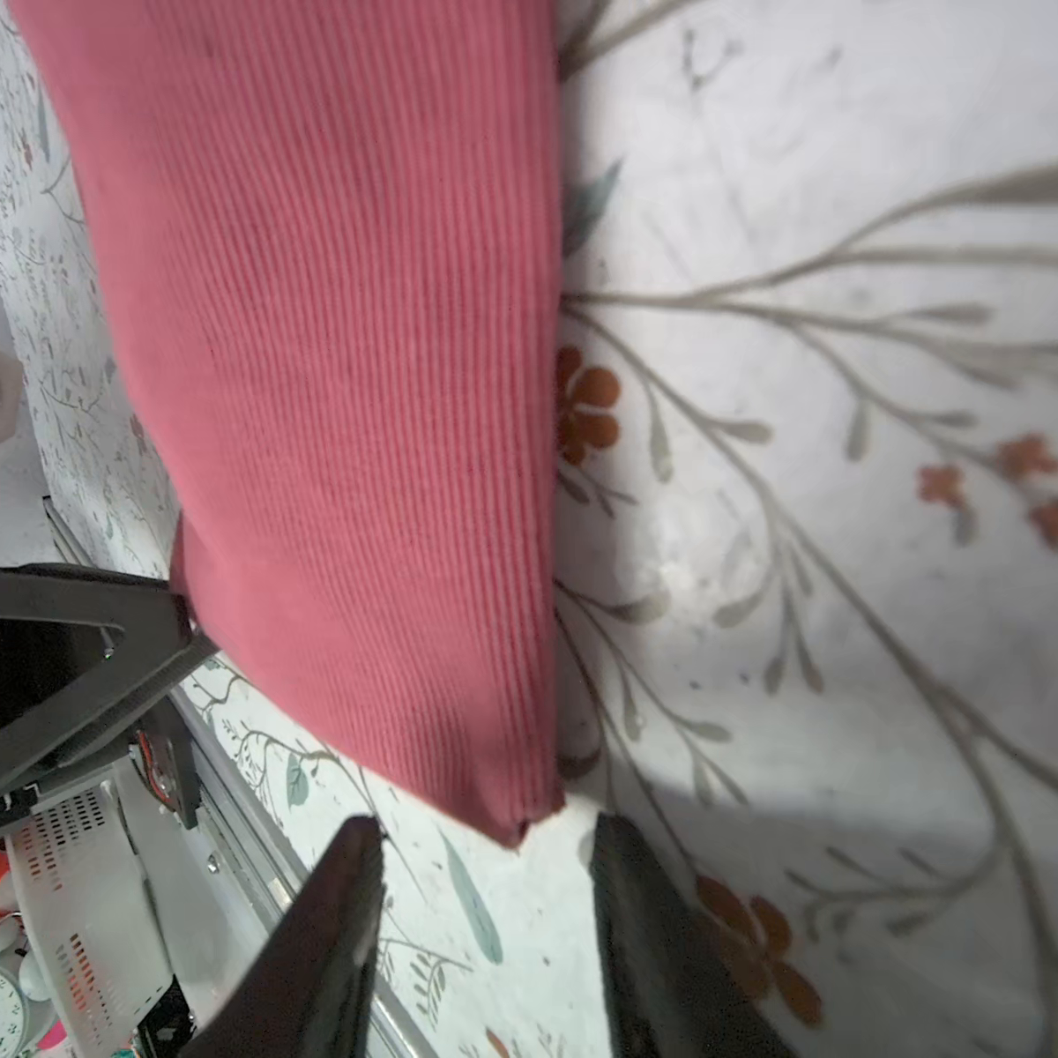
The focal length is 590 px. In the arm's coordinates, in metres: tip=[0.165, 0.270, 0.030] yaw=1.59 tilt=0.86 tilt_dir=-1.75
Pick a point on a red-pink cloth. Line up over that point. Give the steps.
Red-pink cloth: at (315, 152)
Going straight down, the gripper lands at: (518, 825)
Error right in the image: about -0.026 m
Error up in the image: about 0.096 m
Image right, in the arm's axes = (cos(yaw), sin(yaw)) = (cos(1.59), sin(1.59)) = (-0.019, 1.000)
Image up, in the arm's axes = (-sin(yaw), cos(yaw)) = (-1.000, -0.019)
Move = error right * image right + error up * image up = -0.026 * (-0.019, 1.000) + 0.096 * (-1.000, -0.019) = (-0.096, -0.028) m
Target = tip + move = (0.165, 0.270) + (-0.096, -0.028) = (0.069, 0.242) m
Distance to move = sqrt((-0.096)^2 + (-0.028)^2) = 0.100 m
Lined up to begin with (within 0.02 m)? 0.100 >= 0.02, so no
